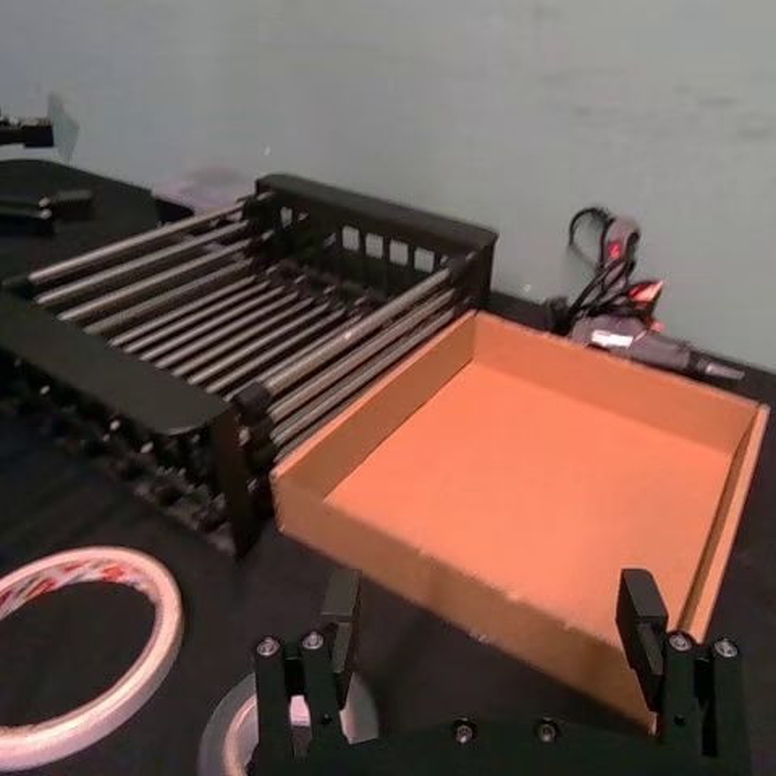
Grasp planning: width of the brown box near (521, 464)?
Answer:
202 mm.
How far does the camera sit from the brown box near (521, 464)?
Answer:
378 mm.
